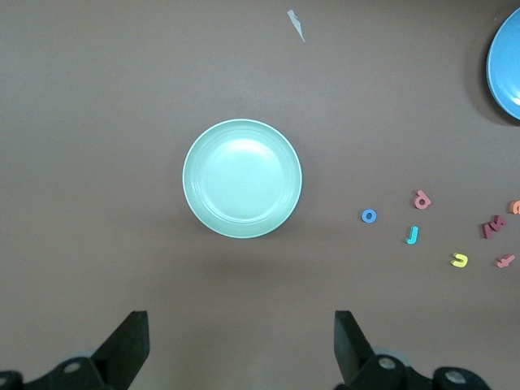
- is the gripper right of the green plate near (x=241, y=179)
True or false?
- True
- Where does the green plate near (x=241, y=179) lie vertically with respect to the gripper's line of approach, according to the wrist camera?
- Viewed through the wrist-mounted camera, the green plate near (x=241, y=179) is displaced vertically from the gripper's boresight by 62 millimetres up.
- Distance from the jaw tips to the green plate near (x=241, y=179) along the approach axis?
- Projected onto the approach axis, the distance from the fingertips to the green plate near (x=241, y=179) comes to 383 millimetres.
